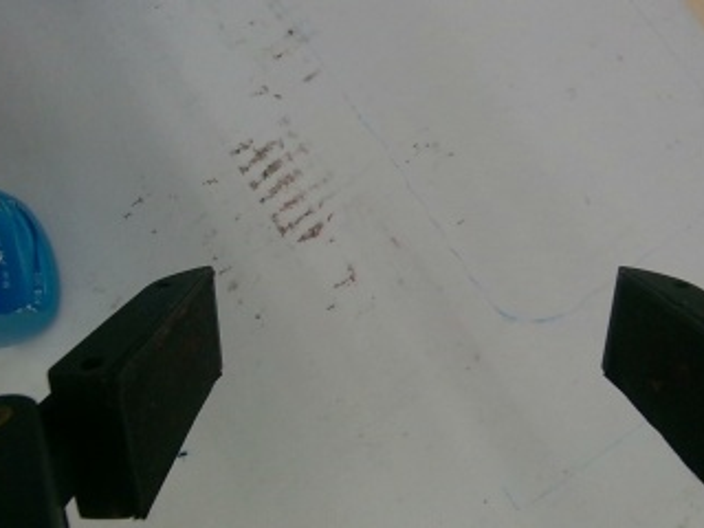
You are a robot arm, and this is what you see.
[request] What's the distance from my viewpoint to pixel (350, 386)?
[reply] About 266mm
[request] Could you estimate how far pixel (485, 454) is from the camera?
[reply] About 259mm
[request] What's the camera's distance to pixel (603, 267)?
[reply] About 268mm
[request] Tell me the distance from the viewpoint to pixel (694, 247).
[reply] About 267mm
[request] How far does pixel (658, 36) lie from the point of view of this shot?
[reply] About 282mm
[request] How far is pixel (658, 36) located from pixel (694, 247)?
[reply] About 130mm
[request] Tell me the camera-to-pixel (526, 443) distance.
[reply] About 258mm
